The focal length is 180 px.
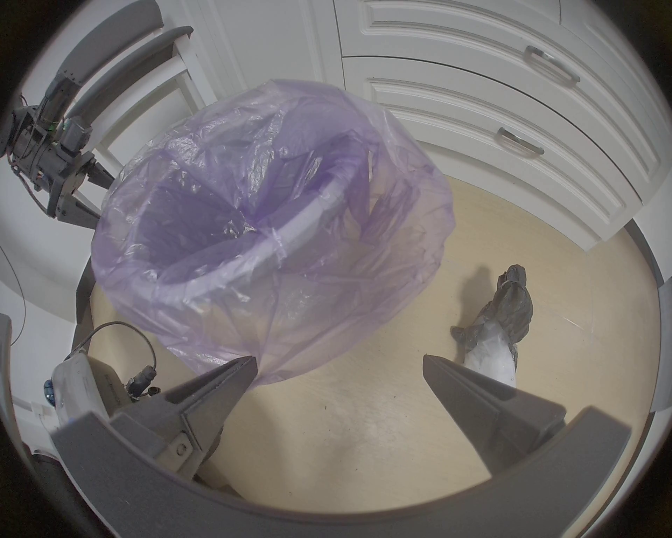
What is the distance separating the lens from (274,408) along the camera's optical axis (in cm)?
24.2

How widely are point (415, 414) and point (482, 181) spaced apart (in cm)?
52.1

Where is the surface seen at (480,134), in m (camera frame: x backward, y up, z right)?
(-0.259, 0.282, 0.302)

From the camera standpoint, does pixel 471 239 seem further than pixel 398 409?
Yes

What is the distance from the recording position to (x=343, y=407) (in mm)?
235

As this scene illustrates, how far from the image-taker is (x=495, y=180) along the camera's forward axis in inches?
12.86

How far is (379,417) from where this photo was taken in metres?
0.222

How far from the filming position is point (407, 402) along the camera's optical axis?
0.226m

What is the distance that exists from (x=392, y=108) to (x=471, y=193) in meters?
0.280

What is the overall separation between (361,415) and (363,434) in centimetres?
3.2

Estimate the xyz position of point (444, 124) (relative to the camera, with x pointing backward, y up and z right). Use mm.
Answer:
(-288, 312, 233)

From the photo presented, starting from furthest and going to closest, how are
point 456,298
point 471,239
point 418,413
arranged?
1. point 471,239
2. point 456,298
3. point 418,413

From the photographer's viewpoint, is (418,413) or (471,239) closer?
(418,413)

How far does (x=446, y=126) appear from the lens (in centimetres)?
29.0

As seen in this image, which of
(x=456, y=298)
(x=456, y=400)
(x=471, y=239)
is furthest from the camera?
(x=471, y=239)

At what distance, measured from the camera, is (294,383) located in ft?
0.850

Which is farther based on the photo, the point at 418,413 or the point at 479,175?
the point at 479,175

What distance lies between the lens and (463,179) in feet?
1.255

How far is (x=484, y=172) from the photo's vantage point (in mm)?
327

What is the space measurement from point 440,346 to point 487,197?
0.392 meters

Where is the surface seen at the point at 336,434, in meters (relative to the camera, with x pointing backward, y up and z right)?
(-0.217, -0.251, 0.001)

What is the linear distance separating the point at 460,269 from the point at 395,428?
0.968 ft

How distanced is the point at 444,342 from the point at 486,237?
24.7 cm
